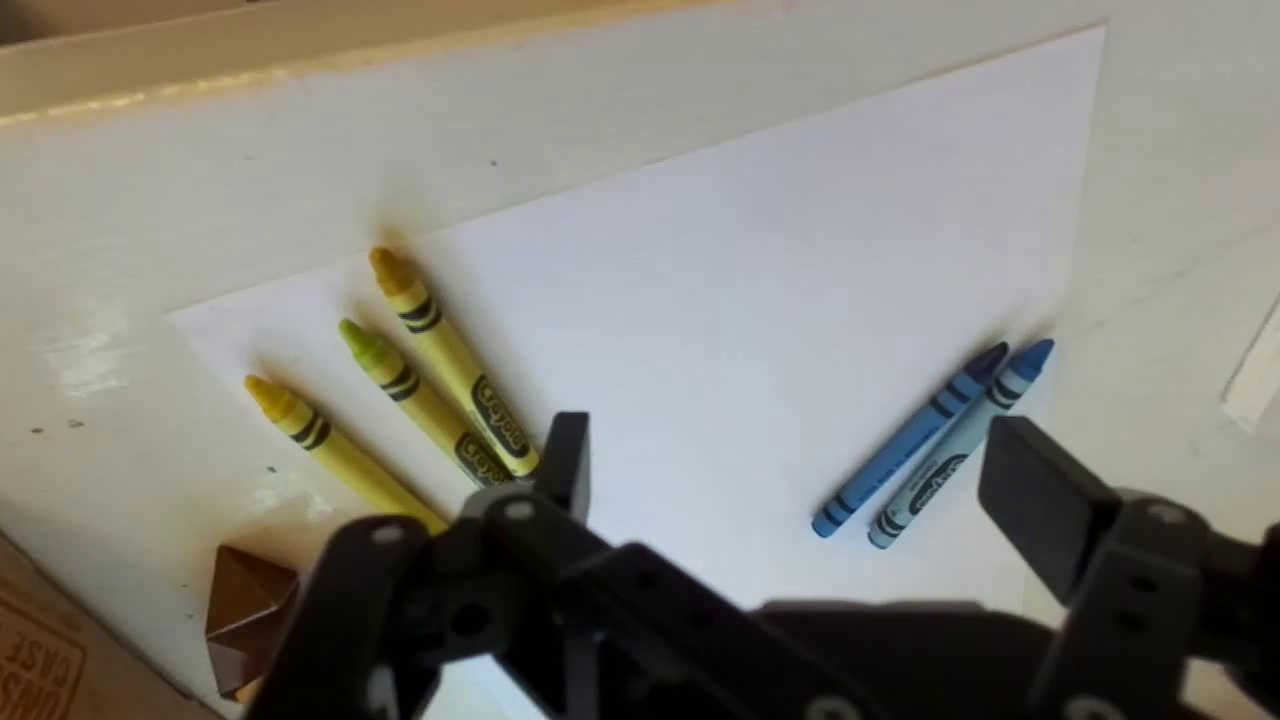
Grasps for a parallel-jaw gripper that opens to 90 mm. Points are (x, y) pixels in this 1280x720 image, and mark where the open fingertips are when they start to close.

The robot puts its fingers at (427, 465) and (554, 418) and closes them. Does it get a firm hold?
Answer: Yes

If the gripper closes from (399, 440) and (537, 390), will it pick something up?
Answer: Yes

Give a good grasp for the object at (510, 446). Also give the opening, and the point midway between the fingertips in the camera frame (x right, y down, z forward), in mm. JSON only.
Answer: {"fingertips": [[362, 412], [522, 348]], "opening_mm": 46, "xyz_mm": [-52, 4, 188]}

